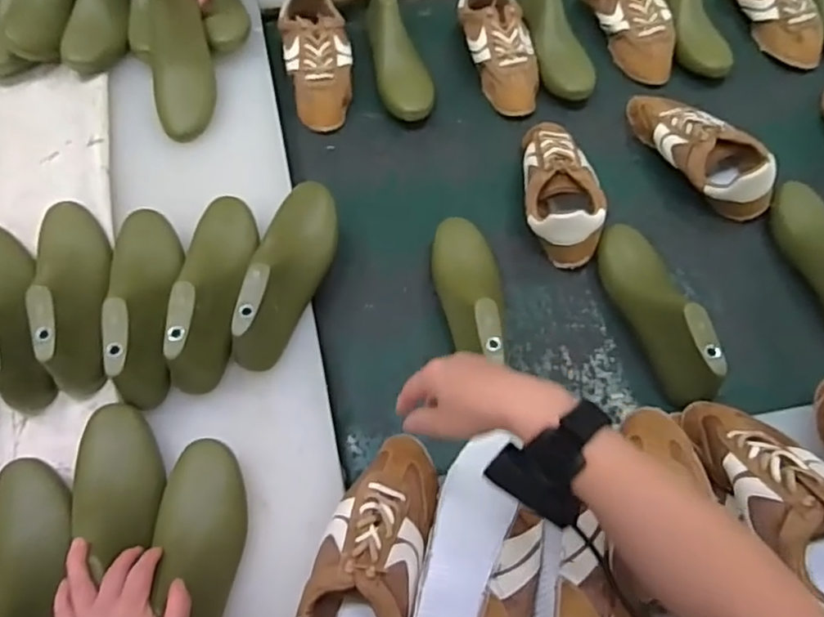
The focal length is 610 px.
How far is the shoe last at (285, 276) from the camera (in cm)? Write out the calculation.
Opposite edges: (329, 190), (237, 362)
True size across the view ≈ 22.8 cm
Size in the image = √((329 − 237)² + (362 − 190)²) = 195 px
Depth = focal length × true size ÷ size in the image = 610 × 22.8 ÷ 195 = 71.3 cm
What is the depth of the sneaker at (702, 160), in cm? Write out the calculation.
Opposite edges: (638, 95), (765, 212)
True size across the view ≈ 24.1 cm
Size in the image = √((765 − 638)² + (212 − 95)²) = 173 px
Depth = focal length × true size ÷ size in the image = 610 × 24.1 ÷ 173 = 85.0 cm
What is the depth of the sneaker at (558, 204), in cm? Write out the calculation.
Opposite edges: (557, 124), (564, 270)
True size across the view ≈ 19.7 cm
Size in the image = √((564 − 557)² + (270 − 124)²) = 146 px
Depth = focal length × true size ÷ size in the image = 610 × 19.7 ÷ 146 = 82.3 cm
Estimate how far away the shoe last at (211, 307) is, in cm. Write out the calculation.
Opposite edges: (232, 196), (182, 392)
True size across the view ≈ 23.1 cm
Size in the image = √((232 − 182)² + (392 − 196)²) = 202 px
Depth = focal length × true size ÷ size in the image = 610 × 23.1 ÷ 202 = 69.8 cm
